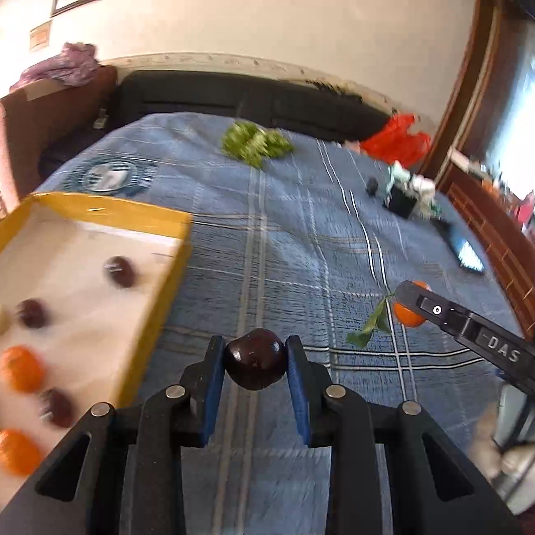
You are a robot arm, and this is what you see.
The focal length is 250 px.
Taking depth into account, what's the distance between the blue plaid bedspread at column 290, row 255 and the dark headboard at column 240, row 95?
52.5 inches
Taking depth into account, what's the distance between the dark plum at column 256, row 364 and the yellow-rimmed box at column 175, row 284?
4.8 inches
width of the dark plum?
1.1 inches
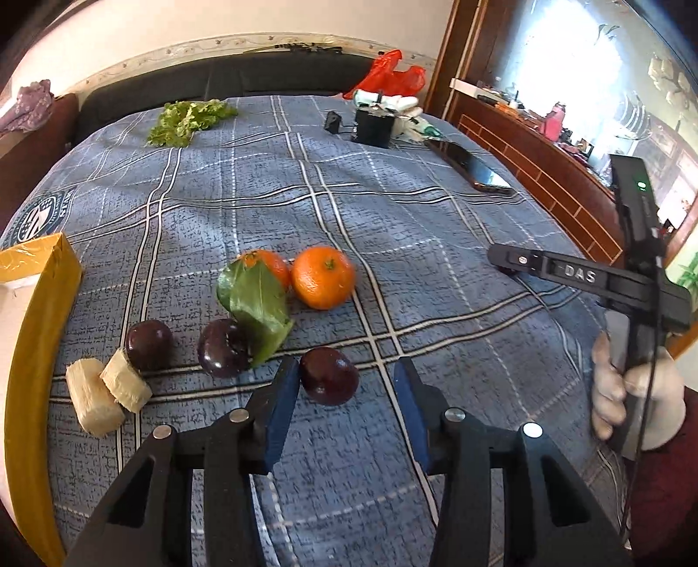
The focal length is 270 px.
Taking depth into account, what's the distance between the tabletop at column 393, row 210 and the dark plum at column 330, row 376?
6.6 inches
